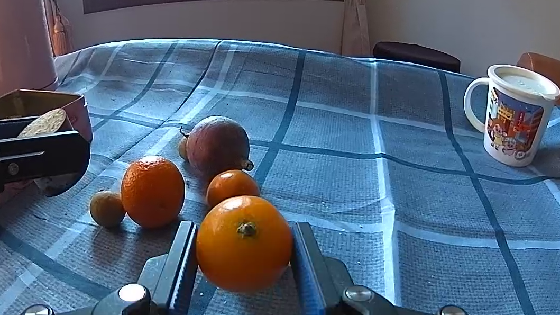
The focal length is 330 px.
What's the minimum gripper opening that fits around the bigger orange at column 245, row 241, in centimeters? 3.2
How far does the pink kettle at column 7, row 0 sit from the bigger orange at column 245, row 241, in centimeters? 52.4
Can you measure the dark fruit at column 218, row 143 to the small brown fruit at column 107, row 210, in centimeters? 9.3
I want the one farther from the camera, the dark fruit at column 218, row 143 or the bigger orange at column 245, row 241. dark fruit
